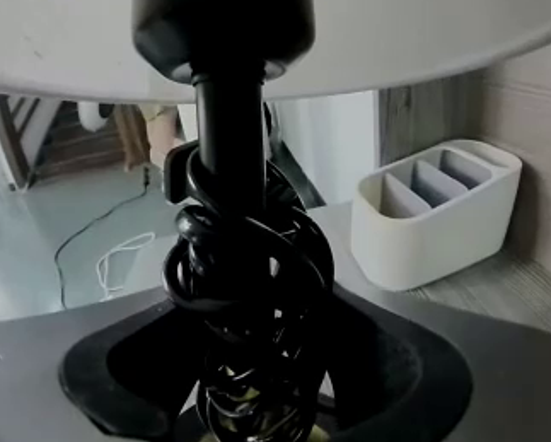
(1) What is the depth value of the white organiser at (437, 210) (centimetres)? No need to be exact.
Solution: 20
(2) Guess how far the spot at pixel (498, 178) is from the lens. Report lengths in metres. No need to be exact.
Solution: 0.19
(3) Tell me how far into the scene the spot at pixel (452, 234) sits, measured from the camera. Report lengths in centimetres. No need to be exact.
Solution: 21
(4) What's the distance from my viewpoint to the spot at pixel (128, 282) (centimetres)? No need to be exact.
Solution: 31
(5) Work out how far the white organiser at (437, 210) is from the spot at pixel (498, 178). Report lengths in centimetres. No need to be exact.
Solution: 8
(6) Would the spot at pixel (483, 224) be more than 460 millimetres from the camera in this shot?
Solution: No.
